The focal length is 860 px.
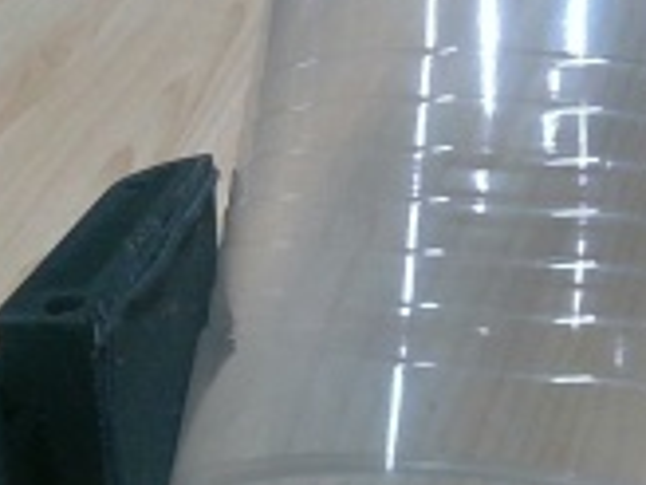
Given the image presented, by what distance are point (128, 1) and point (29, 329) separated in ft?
1.032

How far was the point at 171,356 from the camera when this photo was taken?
88mm

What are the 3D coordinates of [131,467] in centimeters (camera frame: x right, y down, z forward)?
(-1.7, 2.0, 7.9)

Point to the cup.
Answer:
(529, 210)

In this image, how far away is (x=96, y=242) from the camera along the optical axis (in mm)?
84

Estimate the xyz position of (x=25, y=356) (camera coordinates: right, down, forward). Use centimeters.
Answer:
(-2.4, 0.9, 7.3)

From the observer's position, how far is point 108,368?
0.242ft

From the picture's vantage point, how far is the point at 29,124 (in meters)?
0.321

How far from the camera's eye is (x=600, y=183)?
65 millimetres

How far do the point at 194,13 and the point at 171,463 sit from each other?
0.288 meters

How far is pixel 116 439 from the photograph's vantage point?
0.076 m

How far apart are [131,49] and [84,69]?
0.020 metres

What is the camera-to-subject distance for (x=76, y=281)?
0.077 meters

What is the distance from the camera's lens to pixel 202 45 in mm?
335
